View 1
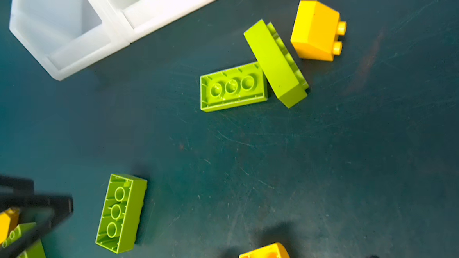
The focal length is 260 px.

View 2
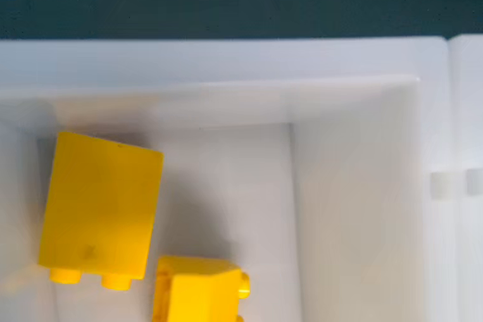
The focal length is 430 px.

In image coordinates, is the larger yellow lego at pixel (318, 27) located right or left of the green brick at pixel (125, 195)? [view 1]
right
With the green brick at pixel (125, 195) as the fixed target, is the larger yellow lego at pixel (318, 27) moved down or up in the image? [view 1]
down
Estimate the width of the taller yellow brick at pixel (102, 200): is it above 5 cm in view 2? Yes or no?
no
